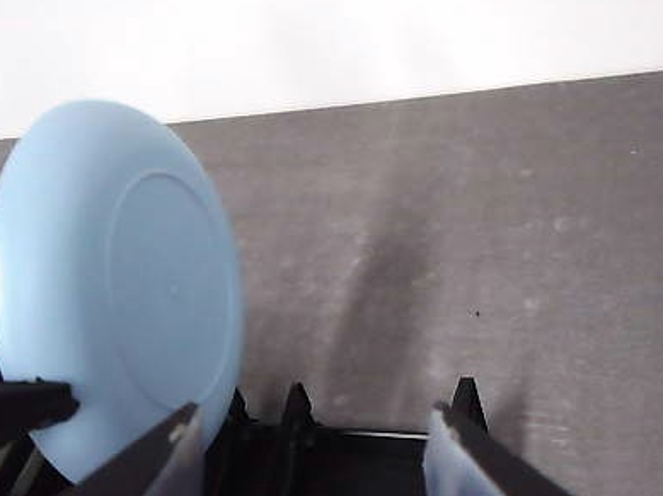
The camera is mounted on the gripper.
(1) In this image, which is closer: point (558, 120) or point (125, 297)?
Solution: Point (125, 297).
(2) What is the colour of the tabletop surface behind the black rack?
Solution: The tabletop surface is grey.
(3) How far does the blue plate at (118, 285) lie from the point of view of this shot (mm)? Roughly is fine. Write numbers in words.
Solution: Three hundred thirty-nine millimetres.
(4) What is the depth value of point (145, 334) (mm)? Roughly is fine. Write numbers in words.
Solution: Three hundred fifty-two millimetres.
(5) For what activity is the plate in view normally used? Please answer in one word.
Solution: Eating
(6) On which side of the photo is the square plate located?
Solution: The plate on the left is round.
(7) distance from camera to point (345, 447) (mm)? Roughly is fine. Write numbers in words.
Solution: Five hundred twenty-three millimetres.
